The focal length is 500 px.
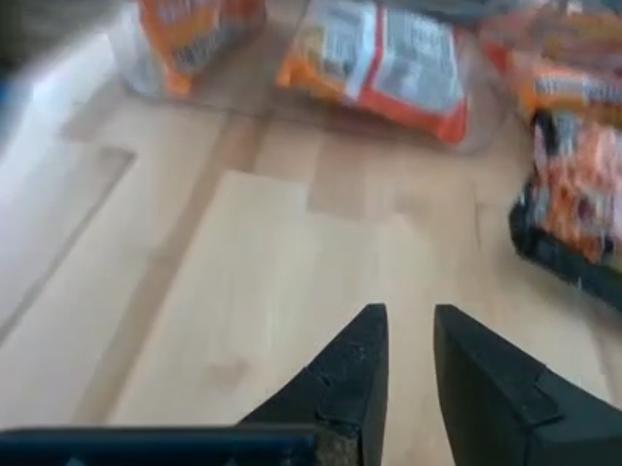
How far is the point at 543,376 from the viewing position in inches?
2.66

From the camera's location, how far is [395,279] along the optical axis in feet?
0.703

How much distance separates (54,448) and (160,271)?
17.1 cm

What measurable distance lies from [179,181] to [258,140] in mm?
54

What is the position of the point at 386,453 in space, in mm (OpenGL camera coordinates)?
(25, -72, -158)

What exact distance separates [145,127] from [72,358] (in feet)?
0.465

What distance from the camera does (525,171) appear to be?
290mm

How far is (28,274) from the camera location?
196 millimetres

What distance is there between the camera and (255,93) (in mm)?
311

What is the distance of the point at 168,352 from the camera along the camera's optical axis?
17.8 centimetres

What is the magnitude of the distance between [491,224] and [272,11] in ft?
0.866

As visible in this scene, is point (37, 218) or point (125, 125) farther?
point (125, 125)

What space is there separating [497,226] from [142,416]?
0.185m

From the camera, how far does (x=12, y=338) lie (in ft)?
0.578

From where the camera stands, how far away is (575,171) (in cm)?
23.0

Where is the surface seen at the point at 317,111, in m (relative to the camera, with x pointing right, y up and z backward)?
(0.005, 0.074, -0.304)

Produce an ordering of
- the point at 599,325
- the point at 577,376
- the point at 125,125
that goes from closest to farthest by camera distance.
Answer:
the point at 577,376 < the point at 599,325 < the point at 125,125

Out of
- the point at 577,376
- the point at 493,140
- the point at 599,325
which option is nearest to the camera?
the point at 577,376

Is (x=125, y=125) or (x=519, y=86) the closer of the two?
(x=125, y=125)

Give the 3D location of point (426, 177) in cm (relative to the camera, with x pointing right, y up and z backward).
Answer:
(6.5, 3.1, -27.2)

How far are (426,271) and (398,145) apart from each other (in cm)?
10.0

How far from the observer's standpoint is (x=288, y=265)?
8.39 inches

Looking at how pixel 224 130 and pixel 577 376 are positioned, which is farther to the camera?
pixel 224 130
